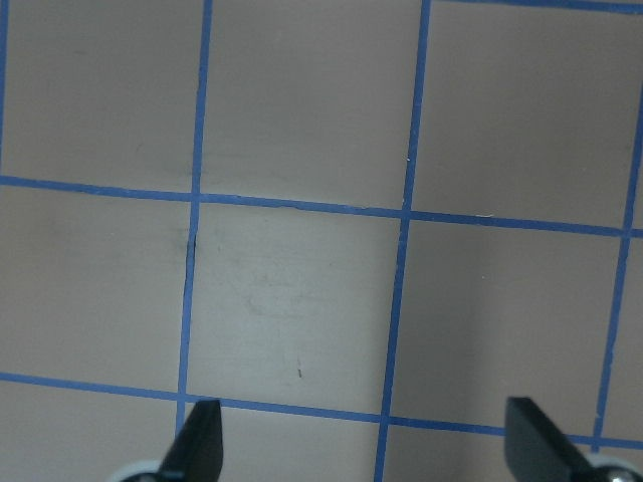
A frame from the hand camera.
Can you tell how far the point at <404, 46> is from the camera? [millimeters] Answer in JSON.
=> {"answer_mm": 508}
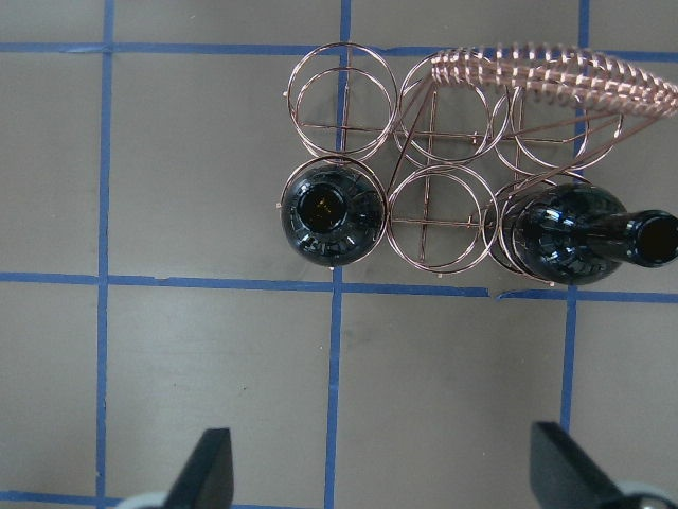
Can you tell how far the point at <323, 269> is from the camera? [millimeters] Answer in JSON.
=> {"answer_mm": 503}
